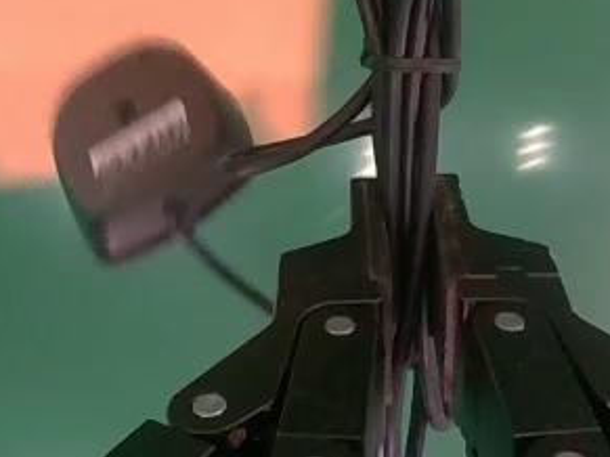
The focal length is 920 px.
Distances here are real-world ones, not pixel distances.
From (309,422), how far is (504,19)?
589 millimetres

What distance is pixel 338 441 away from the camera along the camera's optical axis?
0.311ft

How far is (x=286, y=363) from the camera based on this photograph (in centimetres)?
11.1

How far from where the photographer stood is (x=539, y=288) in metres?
0.123

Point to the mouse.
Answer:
(147,145)

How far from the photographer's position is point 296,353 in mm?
112

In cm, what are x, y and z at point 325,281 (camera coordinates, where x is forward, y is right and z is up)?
(12.9, 0.3, -0.7)

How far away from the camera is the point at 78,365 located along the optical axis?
0.507 metres

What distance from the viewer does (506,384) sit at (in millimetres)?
101

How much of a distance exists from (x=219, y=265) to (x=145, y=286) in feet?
0.153

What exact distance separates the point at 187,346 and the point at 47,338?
99mm

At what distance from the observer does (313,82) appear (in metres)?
0.517

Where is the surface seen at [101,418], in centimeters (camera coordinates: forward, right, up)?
(52.6, -11.4, -10.7)

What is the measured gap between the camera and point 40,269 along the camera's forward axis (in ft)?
1.565
